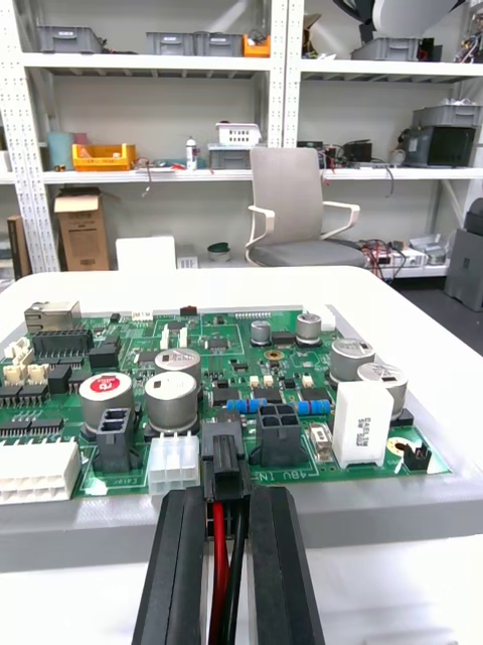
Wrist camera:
Query: What distance is the white plastic socket located at (173,465) from the camera at?
Result: approx. 0.11 metres
Query: what depth is the surface at (454,139) at
Result: approx. 2.45 metres
Query: Which is more close to camera, the surface at (198,431) or the surface at (225,47)?
Result: the surface at (198,431)
Query: Of the surface at (253,33) and the surface at (213,254), which one is farther from the camera?
Result: the surface at (213,254)
Query: How do the surface at (292,158) and the surface at (49,109) compare, which is closer to the camera?
Result: the surface at (292,158)
Query: What's the as-the-crow-flies distance from the surface at (225,47) to the surface at (213,254)?
Result: approx. 1.22 metres
Query: How far is the white plastic socket located at (173,465) away from the surface at (198,431)?
Result: approx. 0.03 metres
